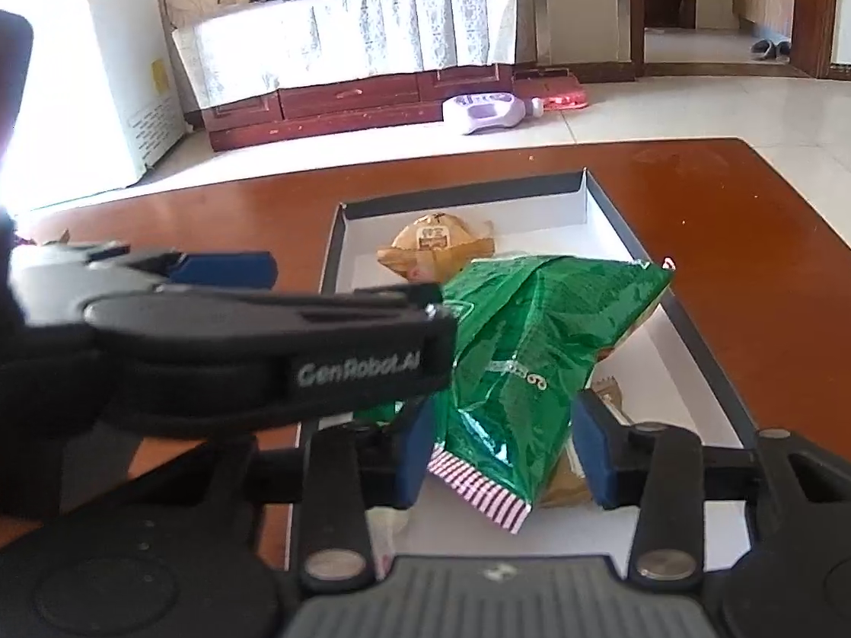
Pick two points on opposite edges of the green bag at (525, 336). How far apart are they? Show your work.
Physical size ≈ 10.6 cm
Opposite edges: (441, 476), (574, 256)
Size in pixels = √((574 − 441)² + (476 − 256)²) = 257 px
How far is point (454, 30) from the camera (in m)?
1.776
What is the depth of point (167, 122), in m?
2.020
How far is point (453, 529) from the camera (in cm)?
20.1
